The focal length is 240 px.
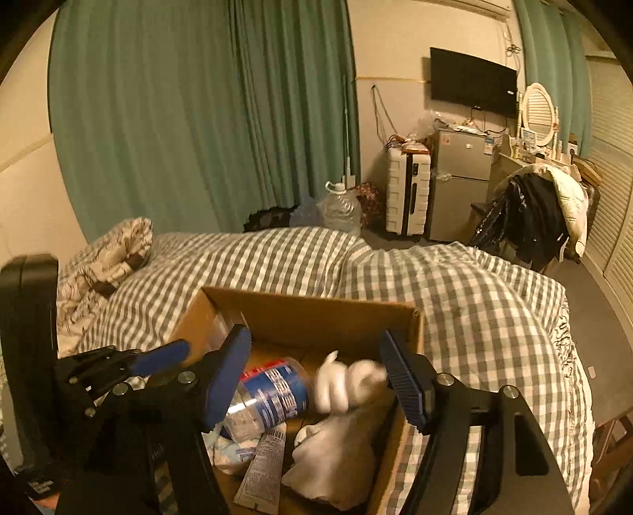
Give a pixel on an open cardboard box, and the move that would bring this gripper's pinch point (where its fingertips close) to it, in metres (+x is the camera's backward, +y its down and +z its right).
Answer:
[317,307], offset (-0.066, -0.003, 0.000)

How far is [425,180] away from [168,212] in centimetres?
151.7

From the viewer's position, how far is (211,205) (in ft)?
4.850

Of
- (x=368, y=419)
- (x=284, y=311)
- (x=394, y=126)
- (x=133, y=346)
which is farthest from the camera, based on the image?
(x=394, y=126)

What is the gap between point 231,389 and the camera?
8.3 cm

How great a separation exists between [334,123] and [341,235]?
5.437ft

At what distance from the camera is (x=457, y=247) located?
1.202 feet

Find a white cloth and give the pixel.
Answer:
[336, 455]

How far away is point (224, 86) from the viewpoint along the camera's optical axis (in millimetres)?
1375

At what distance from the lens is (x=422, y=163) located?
50.84 inches

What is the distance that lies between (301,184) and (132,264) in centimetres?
181.4

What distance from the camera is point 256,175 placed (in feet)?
6.711

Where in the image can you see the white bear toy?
[348, 380]

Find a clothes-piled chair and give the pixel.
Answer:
(533,210)

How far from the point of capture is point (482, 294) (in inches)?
8.01

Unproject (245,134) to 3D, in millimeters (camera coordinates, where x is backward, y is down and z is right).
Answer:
(-1789, -1103, -596)

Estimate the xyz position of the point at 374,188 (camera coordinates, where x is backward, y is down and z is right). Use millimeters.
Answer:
(-1685, -557, 425)

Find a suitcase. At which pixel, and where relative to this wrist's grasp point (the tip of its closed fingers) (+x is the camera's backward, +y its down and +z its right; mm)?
(408, 194), offset (-1312, -491, 588)

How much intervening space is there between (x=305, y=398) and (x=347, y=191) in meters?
1.412

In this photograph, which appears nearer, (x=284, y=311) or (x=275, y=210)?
(x=284, y=311)

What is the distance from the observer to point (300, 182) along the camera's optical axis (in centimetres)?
204.3

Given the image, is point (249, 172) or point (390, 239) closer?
point (390, 239)

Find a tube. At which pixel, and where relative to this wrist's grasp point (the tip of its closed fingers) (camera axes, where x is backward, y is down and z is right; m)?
(261,467), offset (-0.019, 0.133, -0.047)
